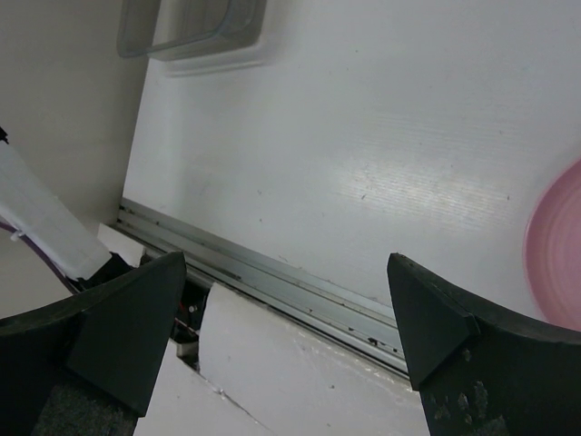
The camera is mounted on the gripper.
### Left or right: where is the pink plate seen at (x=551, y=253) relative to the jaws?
right

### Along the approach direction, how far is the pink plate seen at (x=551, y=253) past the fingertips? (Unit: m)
0.086 metres

